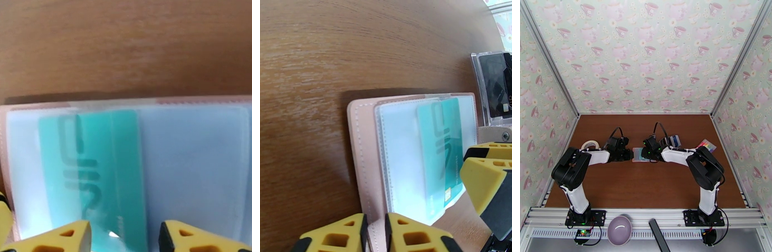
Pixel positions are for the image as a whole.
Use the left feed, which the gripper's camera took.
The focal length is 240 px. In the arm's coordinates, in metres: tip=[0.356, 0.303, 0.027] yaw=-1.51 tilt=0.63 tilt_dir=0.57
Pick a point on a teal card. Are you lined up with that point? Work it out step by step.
Teal card: at (93, 167)
Where the gripper would land if lowered straight down: (145, 217)
Offset right in the picture: about -0.025 m
Offset up in the picture: about 0.023 m
Picture right, in the arm's axes = (cos(yaw), sin(yaw)) = (cos(-1.51), sin(-1.51)) = (0.061, -0.998)
Picture up, in the arm's axes = (-sin(yaw), cos(yaw)) = (0.998, 0.061)
Move = offset right * picture right + offset up * picture up = -0.025 * (0.061, -0.998) + 0.023 * (0.998, 0.061) = (0.021, 0.026) m
Goal = tip + move = (0.356, 0.303) + (0.021, 0.026) = (0.377, 0.329) m
Length of the move = sqrt(0.021^2 + 0.026^2) = 0.033 m
Lined up (within 0.02 m)? 0.033 >= 0.02, so no
